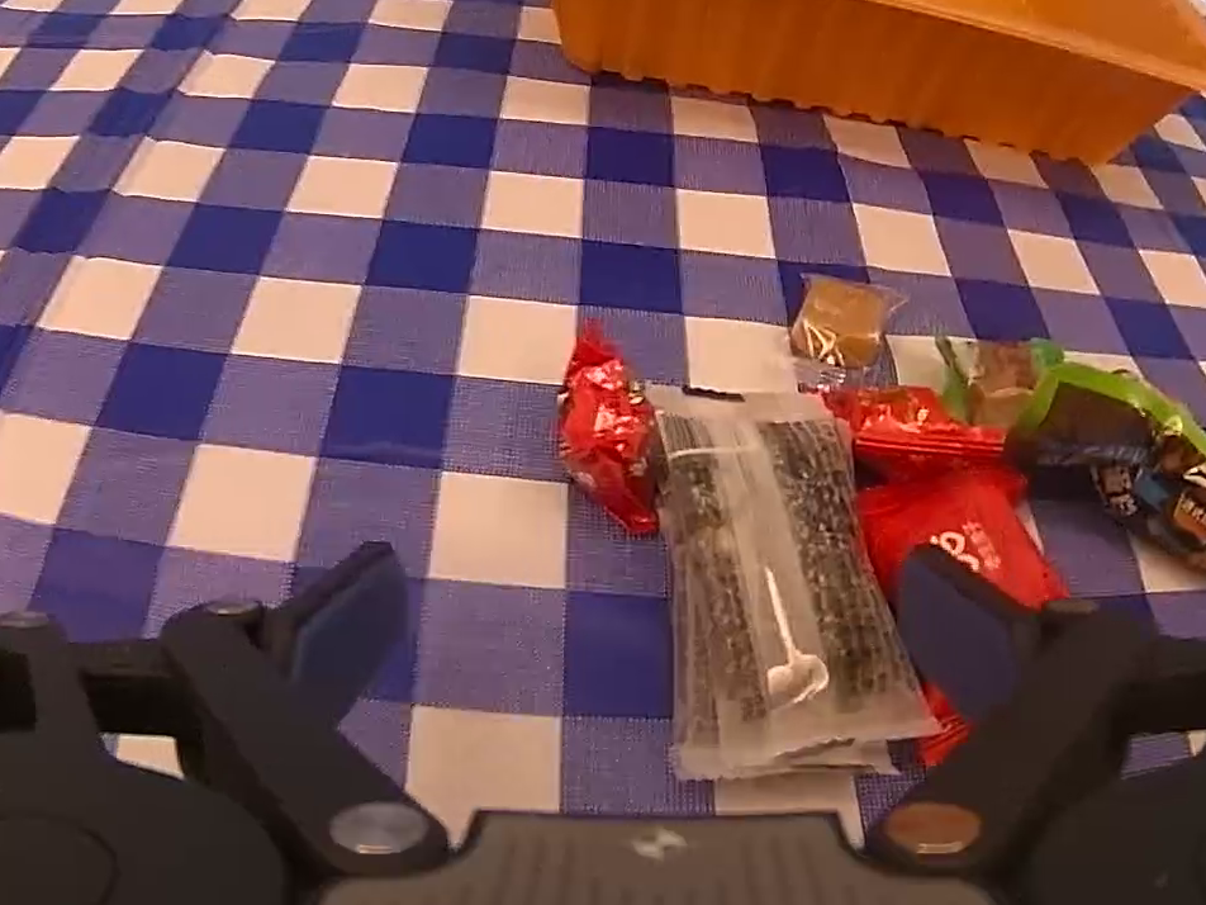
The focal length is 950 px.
Question: Horizontally, relative to the red snack packet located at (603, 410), is the orange tray located at (906, 14) left or right in the picture?
Answer: right

Question: Considering only the image's vertical axis, to reach the red snack packet, which way does the orange tray located at (906, 14) need to move?
Answer: down

Question: From this view, does the red snack packet appear wider than 2 inches? True or false?
Answer: false

